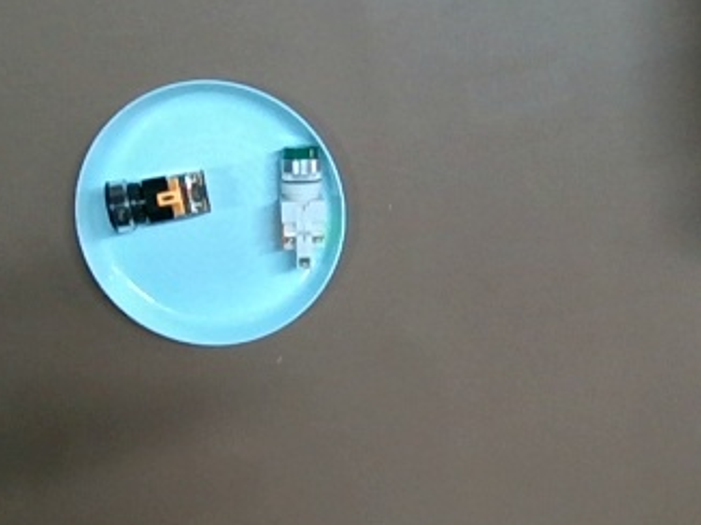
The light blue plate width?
The span of the light blue plate from edge to edge is 7.3 inches.

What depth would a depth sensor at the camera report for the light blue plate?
The depth of the light blue plate is 23.7 inches.

